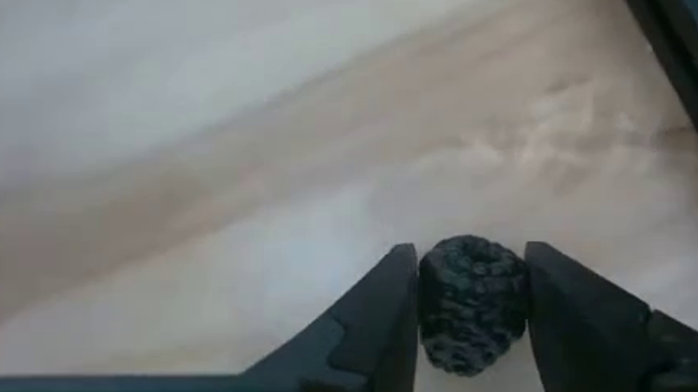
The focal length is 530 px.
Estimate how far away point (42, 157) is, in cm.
12.8
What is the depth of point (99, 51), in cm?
13.2
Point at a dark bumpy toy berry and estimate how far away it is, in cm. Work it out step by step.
Location: (470, 303)
Opposite edges: (472, 376), (476, 237)
Apparent size = √((476 − 472)² + (376 − 237)²) = 139 px
True size ≈ 2.7 cm
Distance = focal length × true size / apparent size = 530 × 2.7 / 139 = 10.3 cm
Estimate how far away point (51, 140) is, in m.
0.129
